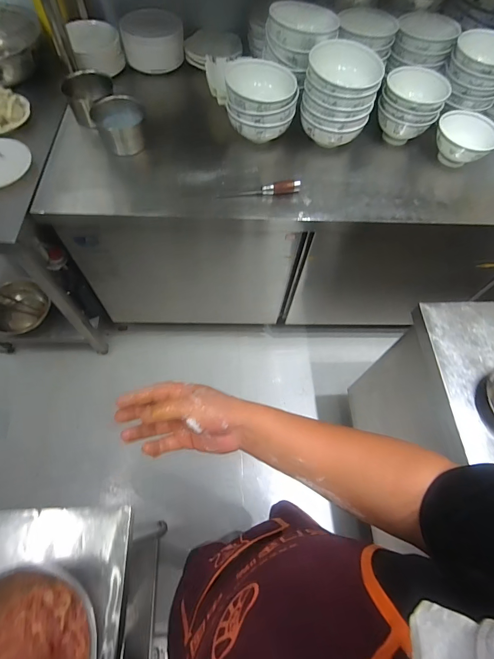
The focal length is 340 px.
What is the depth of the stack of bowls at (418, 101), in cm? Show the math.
Edges: (402, 66), (402, 145)
Real span: about 23.3 cm
Apparent span = 145 - 66 = 79 px
Distance from the camera = focal length * real span / apparent span = 340 * 23.3 / 79 = 100.3 cm
